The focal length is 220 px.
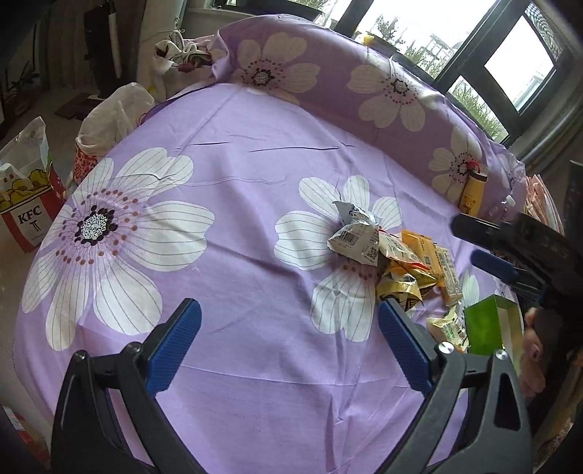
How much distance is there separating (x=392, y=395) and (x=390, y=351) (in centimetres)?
5.7

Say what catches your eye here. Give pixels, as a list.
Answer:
- KFC bag (27, 197)

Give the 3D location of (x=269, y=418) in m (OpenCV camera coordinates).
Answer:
(-0.020, 0.158, 0.148)

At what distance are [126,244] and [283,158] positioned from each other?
0.787 feet

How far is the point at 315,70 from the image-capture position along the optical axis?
1.344 ft

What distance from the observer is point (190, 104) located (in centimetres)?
30.4

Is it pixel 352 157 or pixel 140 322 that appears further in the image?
pixel 352 157

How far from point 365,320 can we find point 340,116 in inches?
17.84

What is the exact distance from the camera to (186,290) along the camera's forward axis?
18.1cm

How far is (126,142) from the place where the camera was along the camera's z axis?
22.9cm

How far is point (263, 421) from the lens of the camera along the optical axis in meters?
0.14

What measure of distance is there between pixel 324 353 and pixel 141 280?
0.615ft

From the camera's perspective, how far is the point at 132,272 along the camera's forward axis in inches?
6.52

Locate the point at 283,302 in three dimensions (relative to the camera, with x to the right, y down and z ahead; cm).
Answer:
(-0.9, 6.2, 21.3)

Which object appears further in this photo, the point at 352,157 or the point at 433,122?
the point at 433,122

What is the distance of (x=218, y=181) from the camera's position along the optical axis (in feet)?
0.82

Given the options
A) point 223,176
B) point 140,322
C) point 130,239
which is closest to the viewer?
point 140,322

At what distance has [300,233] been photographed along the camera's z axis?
26.1cm
